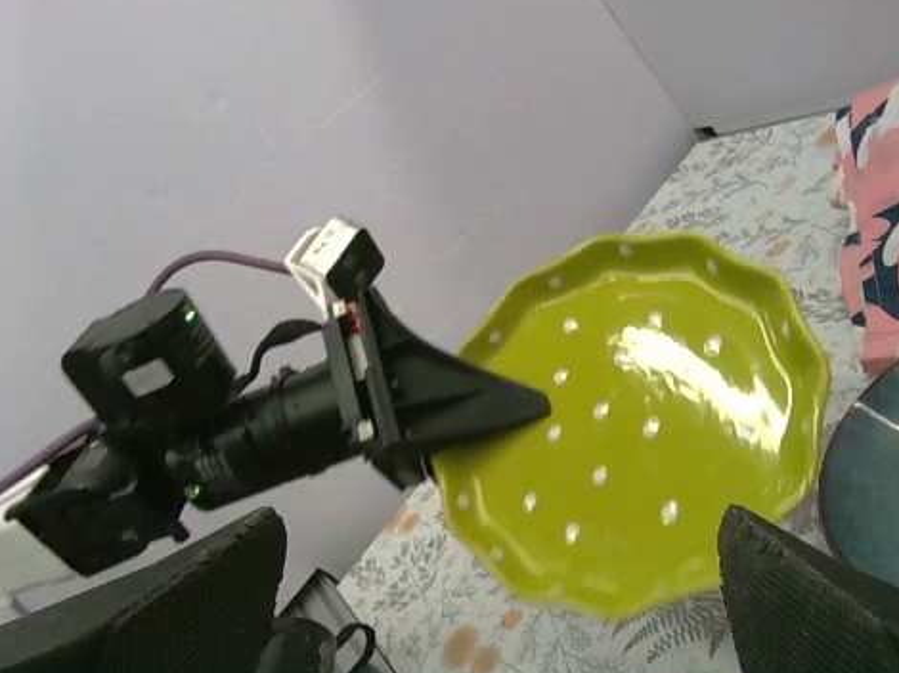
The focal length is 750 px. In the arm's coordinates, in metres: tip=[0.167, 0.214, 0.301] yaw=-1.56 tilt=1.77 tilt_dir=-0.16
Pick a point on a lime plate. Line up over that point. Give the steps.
Lime plate: pixel (672, 352)
Spot straight below the gripper: below the image
Error right in the image ≈ 0.010 m
Error up in the image ≈ 0.208 m
Image right, in the arm's axes = (cos(yaw), sin(yaw)) = (cos(-1.56), sin(-1.56)) = (0.011, -1.000)
Image up, in the arm's axes = (-sin(yaw), cos(yaw)) = (1.000, 0.011)
Move = error right × image right + error up × image up = 0.010 × (0.011, -1.000) + 0.208 × (1.000, 0.011) = (0.208, -0.008) m
Goal = tip + move = (0.167, 0.214) + (0.208, -0.008) = (0.375, 0.206) m
Length of the move = √(0.208² + (-0.008)²) = 0.208 m
Already lined up (within 0.02 m)? 0.208 ≥ 0.02, so no
